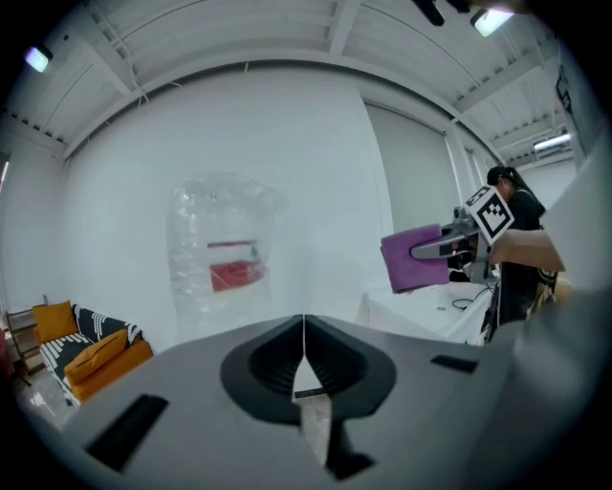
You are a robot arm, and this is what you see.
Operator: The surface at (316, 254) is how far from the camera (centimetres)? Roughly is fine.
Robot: 80
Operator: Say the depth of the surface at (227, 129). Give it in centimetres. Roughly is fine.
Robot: 72
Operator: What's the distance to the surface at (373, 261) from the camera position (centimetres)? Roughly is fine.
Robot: 86
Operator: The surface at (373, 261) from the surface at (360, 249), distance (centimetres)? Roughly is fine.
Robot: 12
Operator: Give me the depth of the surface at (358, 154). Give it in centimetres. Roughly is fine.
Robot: 85
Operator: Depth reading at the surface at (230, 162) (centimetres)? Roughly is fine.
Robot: 73
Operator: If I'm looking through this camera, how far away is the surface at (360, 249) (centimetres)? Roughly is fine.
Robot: 84
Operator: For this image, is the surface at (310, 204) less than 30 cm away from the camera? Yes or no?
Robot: No
